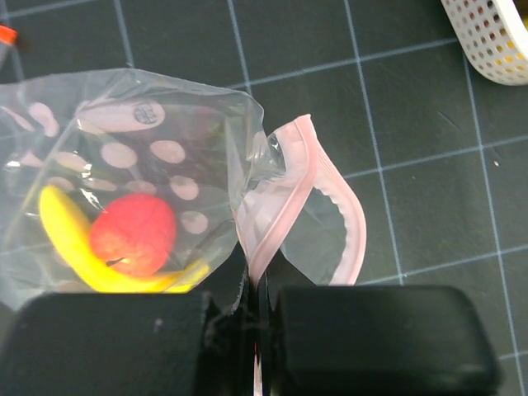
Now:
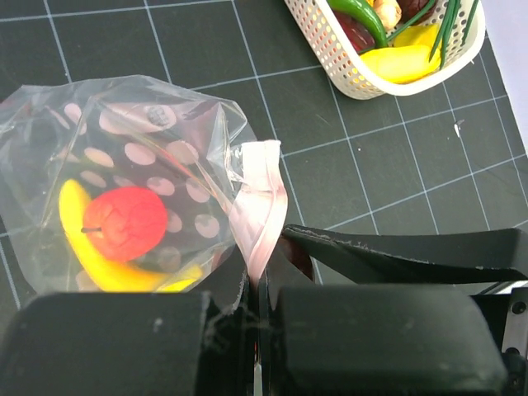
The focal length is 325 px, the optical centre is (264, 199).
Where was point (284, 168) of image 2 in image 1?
[380, 186]
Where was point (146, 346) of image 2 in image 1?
on the gripper
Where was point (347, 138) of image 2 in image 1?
[480, 147]
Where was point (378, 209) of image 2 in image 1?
[511, 249]
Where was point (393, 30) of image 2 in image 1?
out of view
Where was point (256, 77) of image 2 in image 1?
[358, 61]
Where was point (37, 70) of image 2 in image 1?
[101, 61]
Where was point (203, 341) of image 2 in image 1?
on the gripper
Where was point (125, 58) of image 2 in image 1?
[194, 41]
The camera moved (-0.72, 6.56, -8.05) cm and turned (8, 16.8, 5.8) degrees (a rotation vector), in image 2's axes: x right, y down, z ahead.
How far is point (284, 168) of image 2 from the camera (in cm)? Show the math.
Same point in image 1: (380, 186)
Lens distortion: small
Without the rotation = (380, 186) rotated by (-8, -16.8, -5.8) degrees = (281, 225)
Disparity in y = 225 - 168 = 57 px
Pixels from centre = 225 - 199 = 26 px
Depth = (focal length × move down - pixels from centre × move ahead) / disparity = (325 × 6.56 - 26 × (-8.05)) / 57 = (2132 - (-209.3)) / 57 = 2341.3 / 57 = 41.1 cm
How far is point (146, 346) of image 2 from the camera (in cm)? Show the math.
Same point in image 1: it moves with the camera, so can't triangulate
Depth ≈ 3.1 cm
